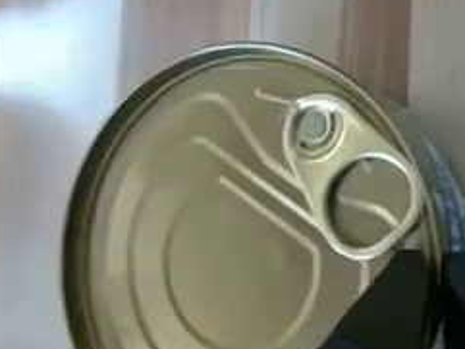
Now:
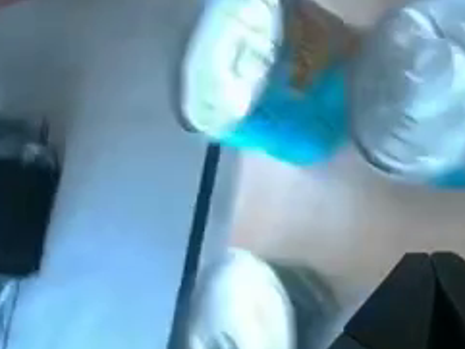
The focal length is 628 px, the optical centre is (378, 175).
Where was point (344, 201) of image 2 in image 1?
out of view
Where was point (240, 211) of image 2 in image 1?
out of view
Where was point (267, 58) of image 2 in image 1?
out of view
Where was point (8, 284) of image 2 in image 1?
out of view
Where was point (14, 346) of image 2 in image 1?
out of view
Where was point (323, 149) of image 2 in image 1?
out of view
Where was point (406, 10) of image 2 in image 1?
out of view
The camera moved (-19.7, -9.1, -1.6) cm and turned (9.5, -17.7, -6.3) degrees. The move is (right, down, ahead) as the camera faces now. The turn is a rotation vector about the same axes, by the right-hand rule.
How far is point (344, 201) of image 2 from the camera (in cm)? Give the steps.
In image 1: out of view, so can't triangulate
Depth ≈ 31.9 cm
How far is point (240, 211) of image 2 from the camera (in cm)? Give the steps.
In image 1: out of view, so can't triangulate
Depth ≈ 36.8 cm
